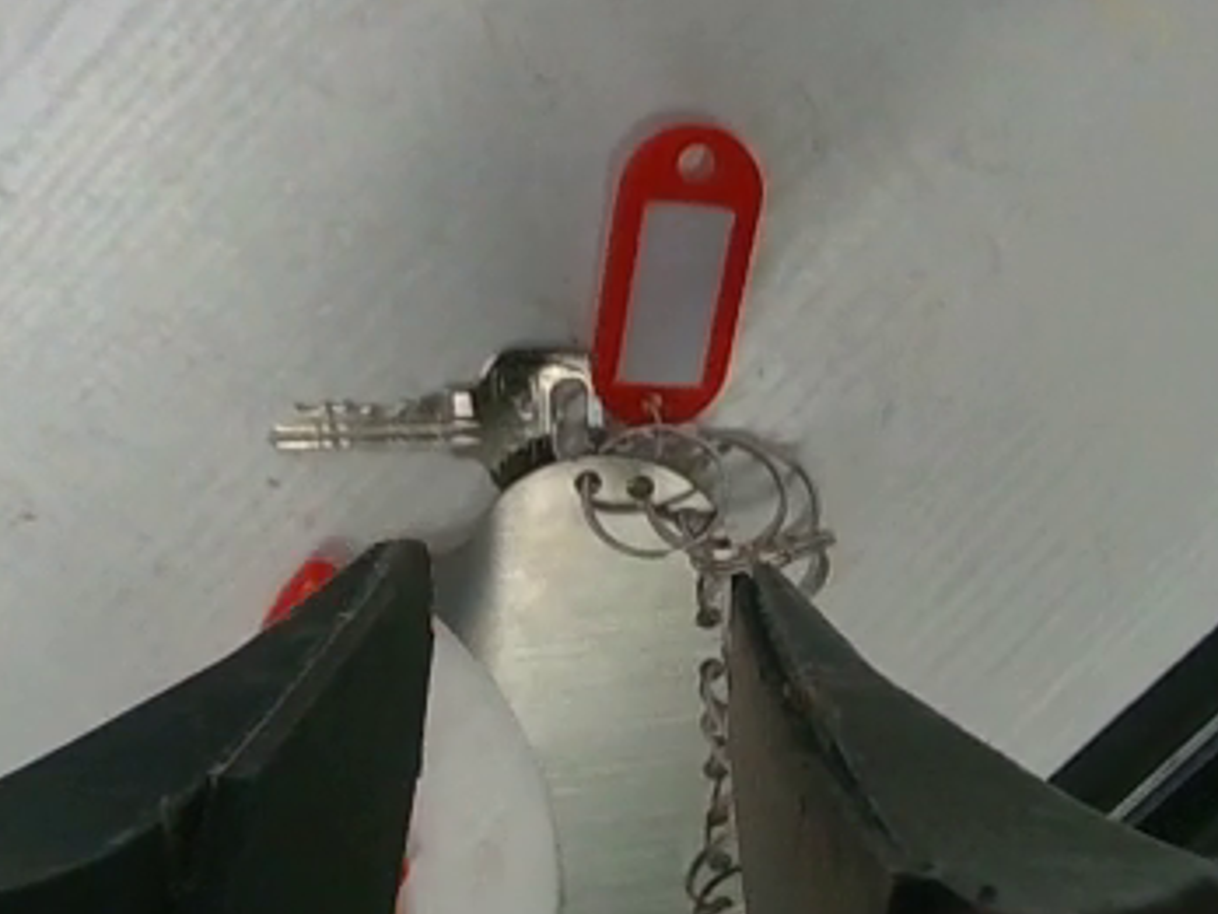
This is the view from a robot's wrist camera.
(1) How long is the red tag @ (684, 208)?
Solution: approximately 4.7 cm
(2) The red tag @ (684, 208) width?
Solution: approximately 2.2 cm
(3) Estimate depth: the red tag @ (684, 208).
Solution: approximately 20.9 cm
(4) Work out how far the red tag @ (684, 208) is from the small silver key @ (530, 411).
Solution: approximately 4.0 cm
